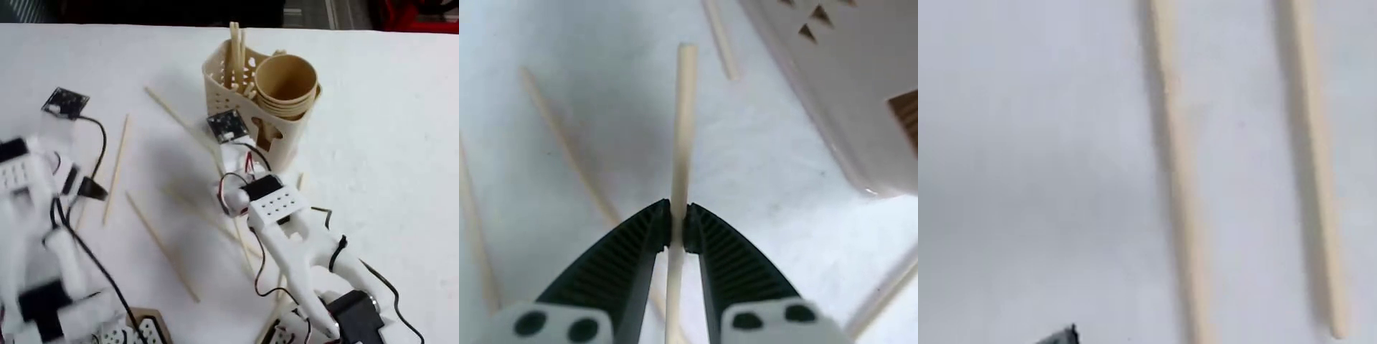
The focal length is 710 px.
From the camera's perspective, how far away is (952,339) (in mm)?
204

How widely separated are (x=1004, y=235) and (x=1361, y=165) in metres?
0.098

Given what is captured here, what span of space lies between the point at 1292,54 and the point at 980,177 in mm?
90

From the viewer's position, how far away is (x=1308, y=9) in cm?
18.0

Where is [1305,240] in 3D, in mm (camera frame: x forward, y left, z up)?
(186, -41, -18)

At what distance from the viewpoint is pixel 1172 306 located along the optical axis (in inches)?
7.62

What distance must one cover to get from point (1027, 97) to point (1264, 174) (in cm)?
6.6

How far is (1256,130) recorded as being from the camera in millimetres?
185

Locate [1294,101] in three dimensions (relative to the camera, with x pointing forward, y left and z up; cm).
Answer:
(18.3, -3.7, 1.8)

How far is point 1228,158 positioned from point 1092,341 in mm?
64

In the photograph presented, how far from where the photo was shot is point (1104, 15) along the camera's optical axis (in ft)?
0.616

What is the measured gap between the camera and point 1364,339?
0.187m

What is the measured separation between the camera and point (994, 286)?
200mm

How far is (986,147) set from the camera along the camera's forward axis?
7.72 inches

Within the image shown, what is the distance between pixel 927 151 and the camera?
0.652ft

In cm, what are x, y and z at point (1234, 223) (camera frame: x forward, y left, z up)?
(18.9, -2.3, -1.4)

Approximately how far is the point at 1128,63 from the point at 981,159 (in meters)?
0.049

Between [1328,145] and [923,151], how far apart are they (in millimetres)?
110
